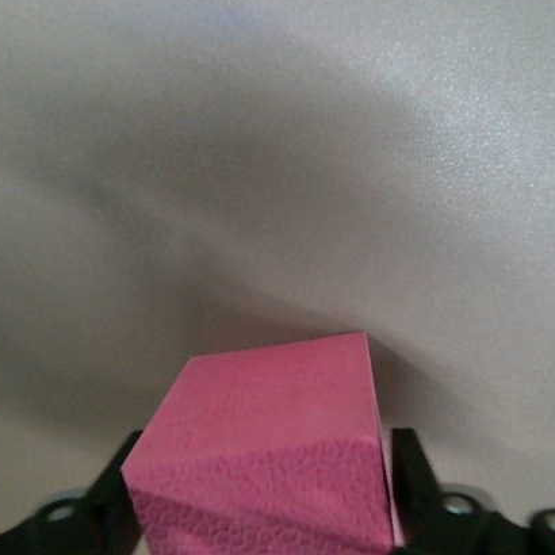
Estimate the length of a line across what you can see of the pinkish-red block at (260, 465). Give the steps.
Physical size ~ 5.6 cm
Opposite edges: (124, 480), (380, 453)
Apparent size = sqrt((380 - 124)**2 + (480 - 453)**2) = 257 px
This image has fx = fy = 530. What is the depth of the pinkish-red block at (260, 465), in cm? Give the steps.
Distance from the camera = focal length * physical size / apparent size = 530 * 5.6 / 257 = 11.5 cm
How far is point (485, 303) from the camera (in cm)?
15.9
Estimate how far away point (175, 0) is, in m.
0.14
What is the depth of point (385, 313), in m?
0.16
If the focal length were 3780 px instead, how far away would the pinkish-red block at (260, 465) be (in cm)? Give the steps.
Distance from the camera = focal length * physical size / apparent size = 3780 * 5.6 / 257 = 82.4 cm
